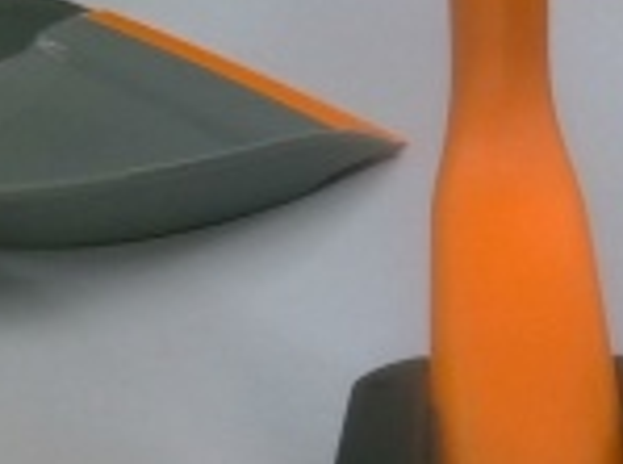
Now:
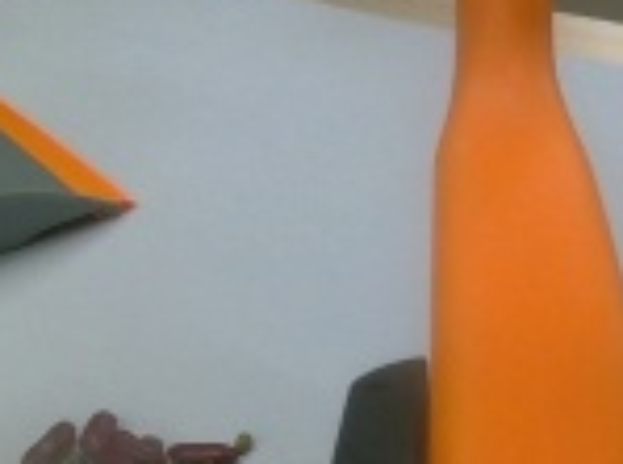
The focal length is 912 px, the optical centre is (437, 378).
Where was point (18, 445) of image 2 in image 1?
out of view
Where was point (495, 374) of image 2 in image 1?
moved
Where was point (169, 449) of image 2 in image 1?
out of view
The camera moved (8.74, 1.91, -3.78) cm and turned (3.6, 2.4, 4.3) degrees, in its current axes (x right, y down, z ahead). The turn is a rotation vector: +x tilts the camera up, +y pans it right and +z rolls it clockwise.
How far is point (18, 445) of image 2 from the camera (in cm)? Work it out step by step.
Match in image 1: out of view, so can't triangulate
Estimated depth ≈ 23.1 cm
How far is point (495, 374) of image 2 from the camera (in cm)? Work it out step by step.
Match in image 1: it moved, so can't triangulate
Estimated depth ≈ 9.4 cm
